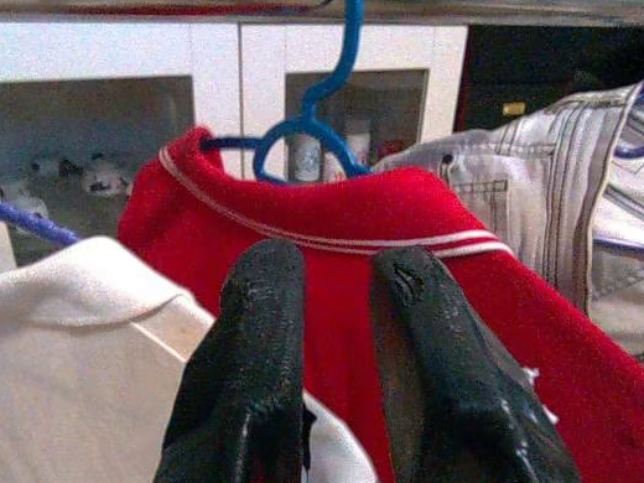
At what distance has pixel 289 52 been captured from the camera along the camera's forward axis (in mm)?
634

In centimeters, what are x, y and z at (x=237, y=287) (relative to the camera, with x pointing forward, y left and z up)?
(7.7, 1.3, -0.7)

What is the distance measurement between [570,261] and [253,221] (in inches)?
7.42

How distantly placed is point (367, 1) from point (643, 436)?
17.8cm

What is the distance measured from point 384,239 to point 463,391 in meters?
0.127

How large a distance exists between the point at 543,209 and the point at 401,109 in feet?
1.827

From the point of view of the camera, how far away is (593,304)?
323mm

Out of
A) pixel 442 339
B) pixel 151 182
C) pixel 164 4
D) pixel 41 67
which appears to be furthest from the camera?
pixel 41 67

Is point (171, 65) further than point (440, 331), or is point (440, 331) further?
point (171, 65)

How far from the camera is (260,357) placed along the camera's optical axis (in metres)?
0.065

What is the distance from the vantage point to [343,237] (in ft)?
0.632

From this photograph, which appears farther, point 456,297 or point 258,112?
point 258,112

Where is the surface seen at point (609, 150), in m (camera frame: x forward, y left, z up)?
(0.284, -0.159, 0.051)

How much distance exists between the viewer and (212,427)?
6.0cm

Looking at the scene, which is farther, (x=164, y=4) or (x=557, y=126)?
(x=557, y=126)

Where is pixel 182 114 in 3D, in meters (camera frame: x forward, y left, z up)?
(0.621, 0.175, 0.159)

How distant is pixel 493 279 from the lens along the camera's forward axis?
178 mm

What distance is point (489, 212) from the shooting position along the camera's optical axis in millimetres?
309

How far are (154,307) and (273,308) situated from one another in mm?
94

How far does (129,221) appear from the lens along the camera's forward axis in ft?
0.800

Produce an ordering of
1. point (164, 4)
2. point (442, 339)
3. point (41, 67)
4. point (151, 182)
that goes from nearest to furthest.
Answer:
point (442, 339) < point (164, 4) < point (151, 182) < point (41, 67)

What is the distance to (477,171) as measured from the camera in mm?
315

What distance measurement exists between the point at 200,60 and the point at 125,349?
1.622 feet
